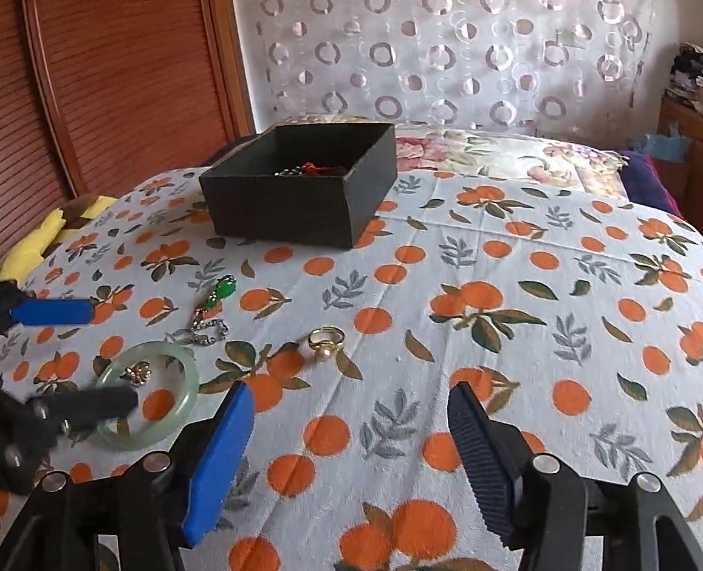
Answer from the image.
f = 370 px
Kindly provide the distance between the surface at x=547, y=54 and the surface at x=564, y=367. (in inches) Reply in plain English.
About 80.2 inches.
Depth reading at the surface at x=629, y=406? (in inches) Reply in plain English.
It's about 5.6 inches away.
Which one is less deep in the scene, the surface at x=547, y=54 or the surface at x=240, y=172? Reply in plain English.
The surface at x=240, y=172, I think.
